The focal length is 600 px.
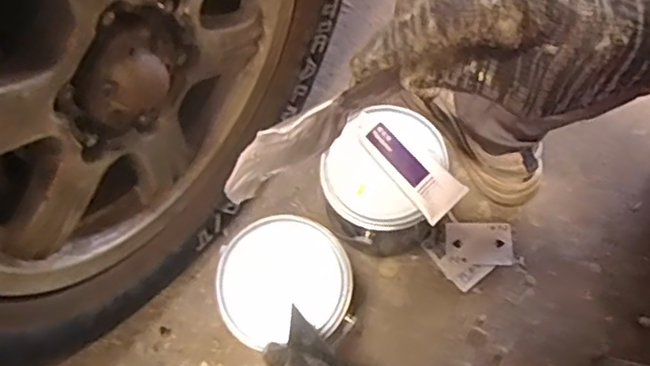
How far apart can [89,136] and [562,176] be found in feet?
1.976

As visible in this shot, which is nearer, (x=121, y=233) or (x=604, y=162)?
(x=121, y=233)

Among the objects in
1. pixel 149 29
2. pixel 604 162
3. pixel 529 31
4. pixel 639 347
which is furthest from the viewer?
pixel 604 162

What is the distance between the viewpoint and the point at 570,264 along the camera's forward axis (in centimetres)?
77.3

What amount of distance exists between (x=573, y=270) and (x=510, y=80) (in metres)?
0.557

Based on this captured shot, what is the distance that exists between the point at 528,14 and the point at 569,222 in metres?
0.590

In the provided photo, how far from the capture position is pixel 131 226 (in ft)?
2.130

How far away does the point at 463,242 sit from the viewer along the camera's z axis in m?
0.789

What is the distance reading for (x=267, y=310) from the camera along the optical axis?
0.637m

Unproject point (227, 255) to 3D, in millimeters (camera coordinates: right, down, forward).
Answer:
(-106, 79, 652)

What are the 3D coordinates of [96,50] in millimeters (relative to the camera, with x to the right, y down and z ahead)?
(-180, -105, 472)

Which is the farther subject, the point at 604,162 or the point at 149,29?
the point at 604,162

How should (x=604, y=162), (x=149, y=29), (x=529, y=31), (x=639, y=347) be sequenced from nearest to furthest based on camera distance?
1. (x=529, y=31)
2. (x=149, y=29)
3. (x=639, y=347)
4. (x=604, y=162)

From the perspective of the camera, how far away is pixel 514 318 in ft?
2.486

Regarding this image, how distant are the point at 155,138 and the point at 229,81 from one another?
0.128 metres

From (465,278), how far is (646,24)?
1.757 ft

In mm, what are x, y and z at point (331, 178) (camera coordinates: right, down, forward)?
(7, -5, 667)

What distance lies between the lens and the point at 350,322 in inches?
25.74

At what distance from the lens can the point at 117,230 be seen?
63.6 centimetres

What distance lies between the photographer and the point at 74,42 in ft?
1.432

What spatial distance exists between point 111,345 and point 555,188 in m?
0.622

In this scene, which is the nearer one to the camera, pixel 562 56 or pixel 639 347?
pixel 562 56

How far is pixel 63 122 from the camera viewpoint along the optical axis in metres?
0.478
